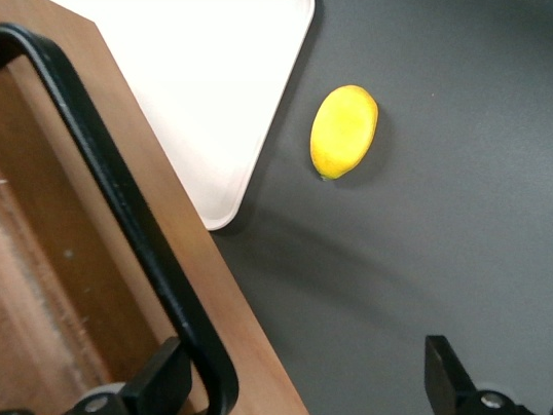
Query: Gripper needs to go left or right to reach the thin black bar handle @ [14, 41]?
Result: Left, as far as I can tell.
